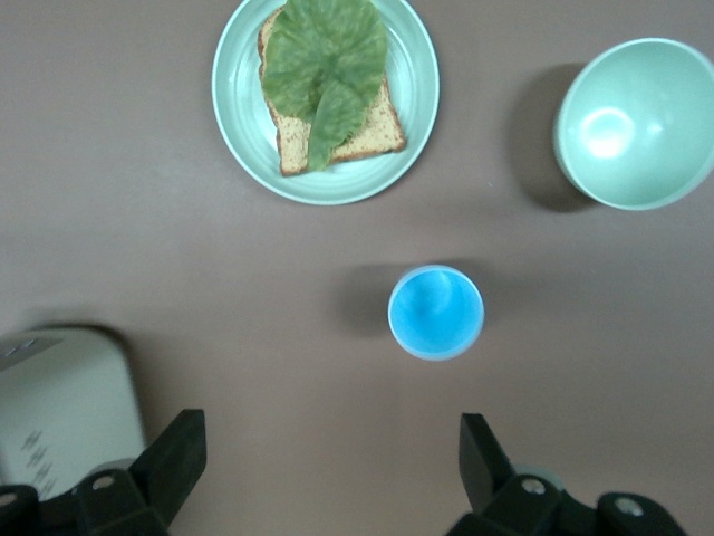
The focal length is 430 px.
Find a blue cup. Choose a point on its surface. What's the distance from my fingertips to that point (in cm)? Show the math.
Where the fingertips would meet: at (333, 436), depth: about 16.4 cm
Blue cup: at (435, 313), depth: about 43.3 cm
Ahead = object depth - fingertip depth = 43.3 - 16.4 = 26.9 cm
Right of the fingertips: about 8.5 cm
Down from the fingertips: about -2.2 cm
Total distance = sqrt(ahead^2 + right^2 + down^2) = sqrt(26.9^2 + 8.5^2 + (-2.2)^2) = 28.3 cm
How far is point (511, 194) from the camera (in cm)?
41.6
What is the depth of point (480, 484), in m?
0.124
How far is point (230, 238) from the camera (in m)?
0.426
